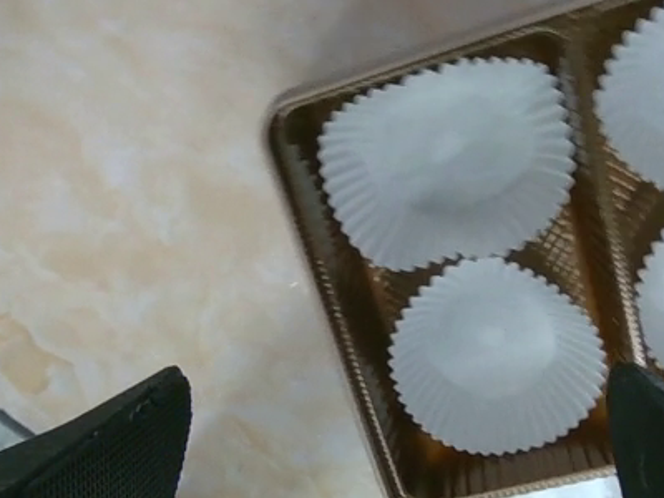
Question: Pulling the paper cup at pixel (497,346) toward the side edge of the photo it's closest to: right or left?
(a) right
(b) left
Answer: a

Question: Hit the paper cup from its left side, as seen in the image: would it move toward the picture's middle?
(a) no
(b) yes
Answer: a

